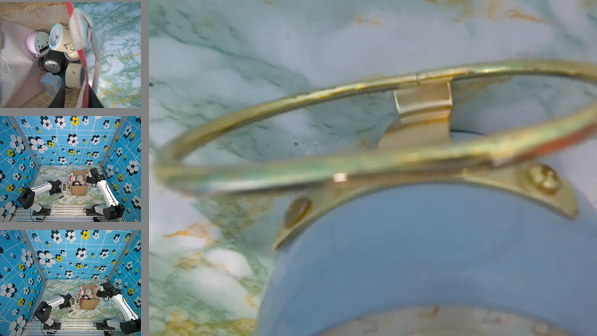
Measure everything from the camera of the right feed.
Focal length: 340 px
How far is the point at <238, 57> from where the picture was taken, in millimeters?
98 millimeters.
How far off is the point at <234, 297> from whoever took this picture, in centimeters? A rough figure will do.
13 centimeters.
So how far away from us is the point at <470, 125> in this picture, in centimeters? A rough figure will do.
9 centimeters.
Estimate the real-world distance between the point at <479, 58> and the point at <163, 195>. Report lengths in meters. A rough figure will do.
0.10 meters.
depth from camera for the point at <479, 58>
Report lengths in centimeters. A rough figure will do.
9 centimeters.
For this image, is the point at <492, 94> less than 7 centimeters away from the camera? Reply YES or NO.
NO.
